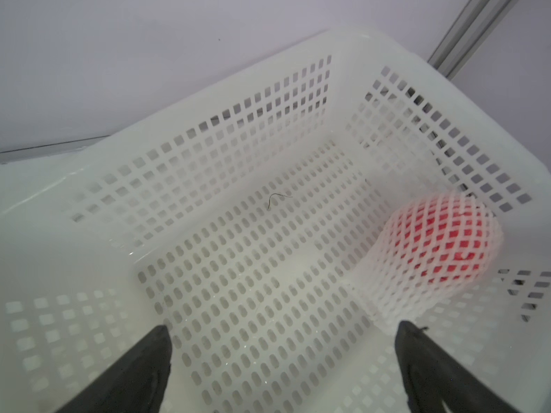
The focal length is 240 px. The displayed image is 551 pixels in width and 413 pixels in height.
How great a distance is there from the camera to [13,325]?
125 mm

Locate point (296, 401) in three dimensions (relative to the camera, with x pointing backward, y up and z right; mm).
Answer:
(-202, -154, 18)

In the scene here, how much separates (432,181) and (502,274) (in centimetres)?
9.3

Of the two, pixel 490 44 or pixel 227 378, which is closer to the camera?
pixel 227 378

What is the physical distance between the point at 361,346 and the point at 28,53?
37.9 centimetres

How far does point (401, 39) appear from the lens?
291mm

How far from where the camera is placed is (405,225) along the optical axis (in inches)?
8.05

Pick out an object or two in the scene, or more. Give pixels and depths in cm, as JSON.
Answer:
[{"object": "white basket", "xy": [421, 70], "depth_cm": 20.5}]

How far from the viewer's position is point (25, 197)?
14.3cm

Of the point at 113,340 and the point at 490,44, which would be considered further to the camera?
the point at 490,44

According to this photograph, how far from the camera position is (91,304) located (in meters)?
0.172

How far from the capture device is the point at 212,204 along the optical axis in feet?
0.815

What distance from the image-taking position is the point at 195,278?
0.227m

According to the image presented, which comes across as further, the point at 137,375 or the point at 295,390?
the point at 295,390

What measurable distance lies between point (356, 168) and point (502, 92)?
0.200 metres

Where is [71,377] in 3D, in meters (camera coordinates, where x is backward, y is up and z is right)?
(-0.133, -0.087, -0.112)

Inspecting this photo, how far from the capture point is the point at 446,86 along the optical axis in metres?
0.198

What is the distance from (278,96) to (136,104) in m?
0.171
